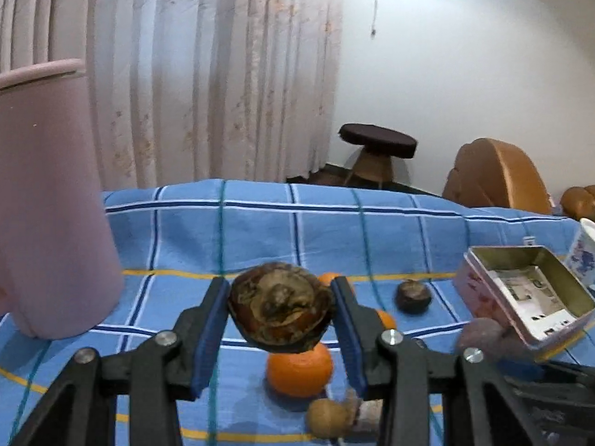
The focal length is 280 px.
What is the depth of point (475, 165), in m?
1.40
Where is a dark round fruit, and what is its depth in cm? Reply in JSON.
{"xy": [280, 306], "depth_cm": 10.0}
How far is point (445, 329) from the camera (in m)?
0.22
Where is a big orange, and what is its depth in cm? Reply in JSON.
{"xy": [295, 374], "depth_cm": 15.7}
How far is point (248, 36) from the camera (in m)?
1.16
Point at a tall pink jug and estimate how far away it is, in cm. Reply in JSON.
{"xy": [50, 198], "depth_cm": 14.6}
